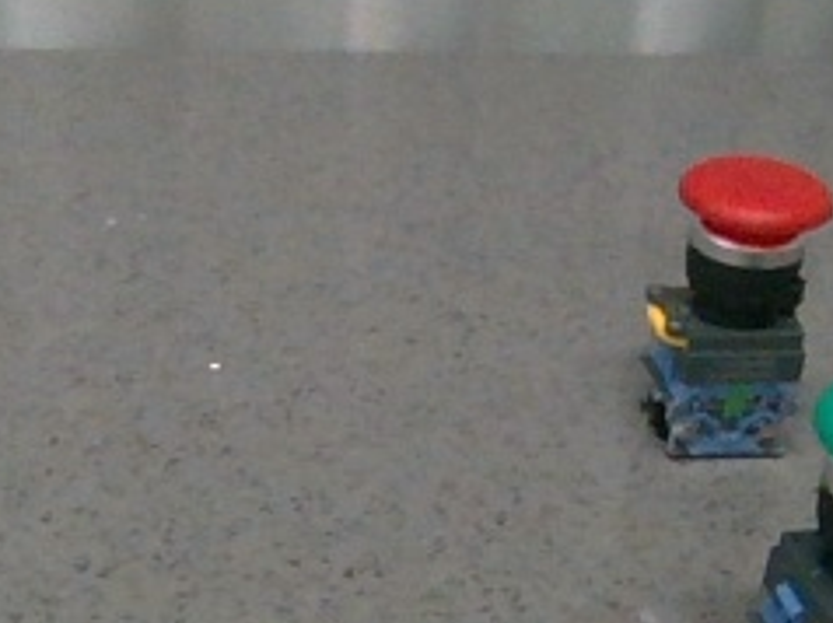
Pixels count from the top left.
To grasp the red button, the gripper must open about 3.6 cm.
